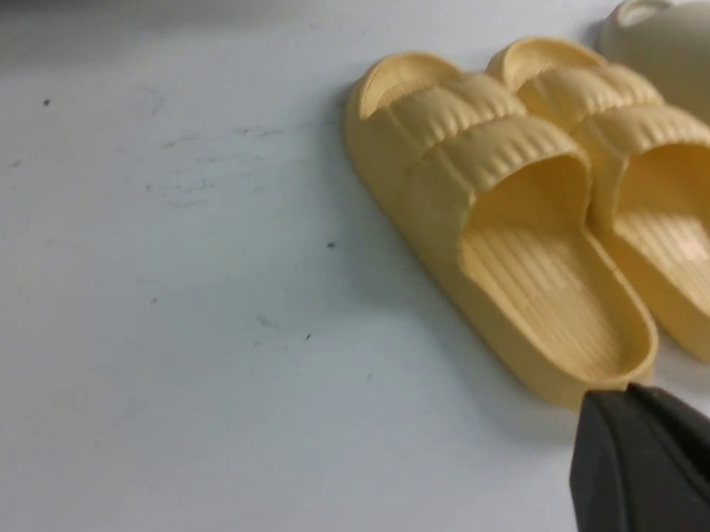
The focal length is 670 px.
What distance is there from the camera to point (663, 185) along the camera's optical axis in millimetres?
400

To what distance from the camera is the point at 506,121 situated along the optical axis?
35.5 cm

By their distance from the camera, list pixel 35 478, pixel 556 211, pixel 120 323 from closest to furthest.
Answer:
pixel 35 478 < pixel 120 323 < pixel 556 211

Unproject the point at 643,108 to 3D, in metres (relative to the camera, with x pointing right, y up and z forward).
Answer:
(0.163, 0.089, 0.379)

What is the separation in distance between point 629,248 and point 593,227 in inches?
0.89

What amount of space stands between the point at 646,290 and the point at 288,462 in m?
0.210

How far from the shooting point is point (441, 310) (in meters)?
0.359

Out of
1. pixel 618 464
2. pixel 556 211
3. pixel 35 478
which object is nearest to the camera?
pixel 618 464

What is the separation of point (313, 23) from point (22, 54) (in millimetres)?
182

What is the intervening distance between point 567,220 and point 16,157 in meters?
0.297

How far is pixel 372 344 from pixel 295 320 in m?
0.041

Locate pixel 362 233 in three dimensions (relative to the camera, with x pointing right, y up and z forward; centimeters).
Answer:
(0.4, 1.9, 37.5)

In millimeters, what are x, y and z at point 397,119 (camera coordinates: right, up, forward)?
(24, 82, 371)

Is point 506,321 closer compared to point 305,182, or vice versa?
point 506,321

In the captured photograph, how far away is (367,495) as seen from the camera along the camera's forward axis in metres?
0.299

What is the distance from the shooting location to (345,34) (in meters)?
0.461

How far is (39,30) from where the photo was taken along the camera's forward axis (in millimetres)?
404

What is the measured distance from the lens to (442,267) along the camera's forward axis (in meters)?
0.345

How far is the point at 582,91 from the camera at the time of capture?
392 millimetres

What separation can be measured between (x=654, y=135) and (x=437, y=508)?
22.6cm

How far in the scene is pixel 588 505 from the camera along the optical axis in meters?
0.107

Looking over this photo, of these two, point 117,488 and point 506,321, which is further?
point 506,321
